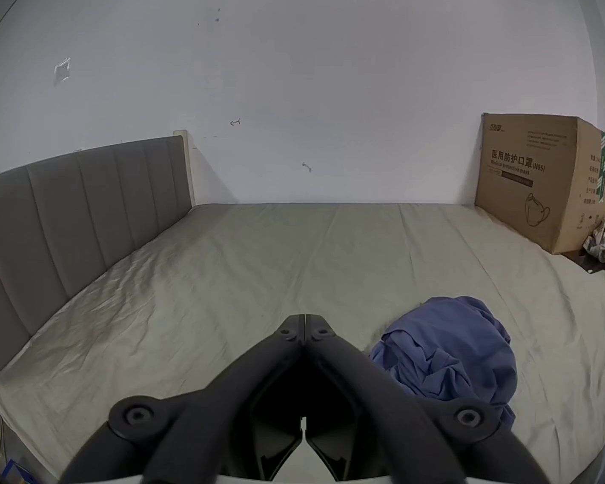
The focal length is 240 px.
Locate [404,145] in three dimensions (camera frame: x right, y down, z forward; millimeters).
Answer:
(480, -443, 1002)

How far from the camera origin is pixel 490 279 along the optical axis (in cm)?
50.1

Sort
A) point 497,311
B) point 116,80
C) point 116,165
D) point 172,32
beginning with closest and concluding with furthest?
point 497,311 < point 116,165 < point 172,32 < point 116,80

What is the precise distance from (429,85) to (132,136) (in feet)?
5.161

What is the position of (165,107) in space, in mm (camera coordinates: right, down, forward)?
(-709, -666, 970)

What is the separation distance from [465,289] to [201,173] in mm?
1197

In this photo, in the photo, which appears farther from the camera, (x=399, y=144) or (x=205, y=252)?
(x=399, y=144)

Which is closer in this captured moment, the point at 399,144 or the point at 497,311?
the point at 497,311

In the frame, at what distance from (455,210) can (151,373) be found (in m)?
1.235

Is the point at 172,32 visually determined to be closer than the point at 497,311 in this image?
No

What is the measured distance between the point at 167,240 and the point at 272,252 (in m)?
0.397

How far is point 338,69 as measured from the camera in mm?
867

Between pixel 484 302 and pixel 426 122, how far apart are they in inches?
34.66

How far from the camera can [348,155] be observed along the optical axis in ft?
3.422

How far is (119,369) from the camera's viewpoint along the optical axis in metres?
0.298

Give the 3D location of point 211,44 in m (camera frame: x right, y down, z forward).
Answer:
(-0.440, -0.920, 0.825)

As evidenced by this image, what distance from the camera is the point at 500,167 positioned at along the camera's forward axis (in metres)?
0.849

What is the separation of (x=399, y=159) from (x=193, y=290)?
1011mm

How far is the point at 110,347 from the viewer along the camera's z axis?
13.14 inches

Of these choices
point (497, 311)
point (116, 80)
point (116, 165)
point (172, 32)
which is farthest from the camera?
point (116, 80)

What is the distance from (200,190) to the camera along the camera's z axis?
1.161 metres

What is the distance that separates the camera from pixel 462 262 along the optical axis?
0.590m

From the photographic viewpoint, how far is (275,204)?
3.669 ft
